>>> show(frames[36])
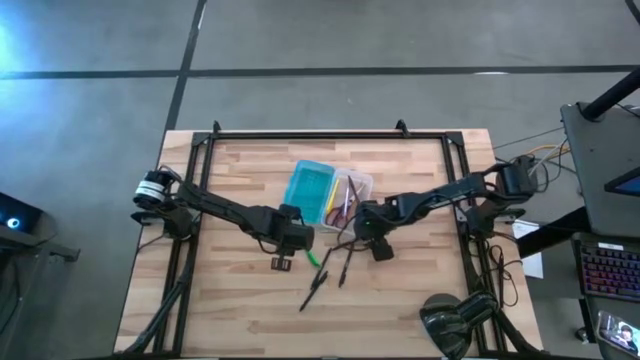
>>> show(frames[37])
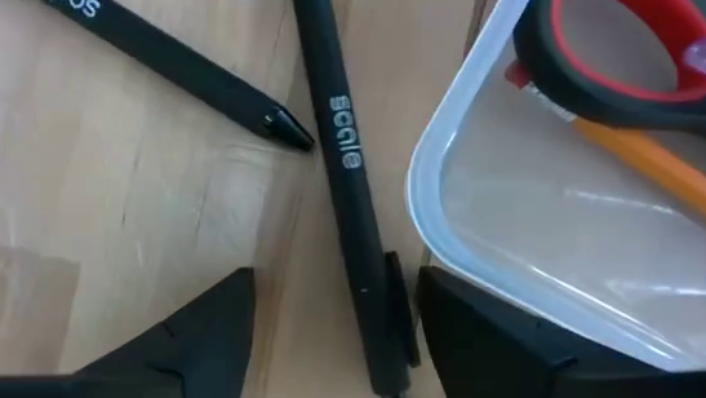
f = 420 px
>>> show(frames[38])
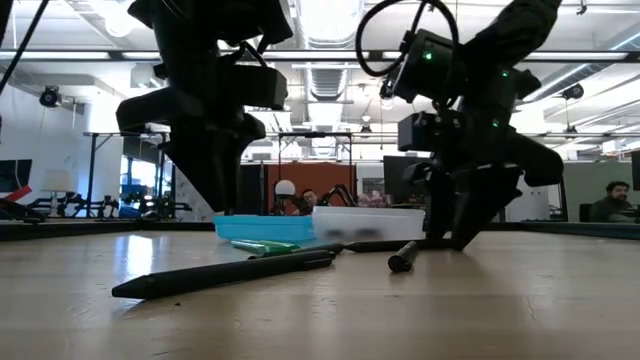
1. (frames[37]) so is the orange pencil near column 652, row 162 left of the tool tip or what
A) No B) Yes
A
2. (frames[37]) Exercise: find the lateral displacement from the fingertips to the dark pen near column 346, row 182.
left: 0.1 centimetres
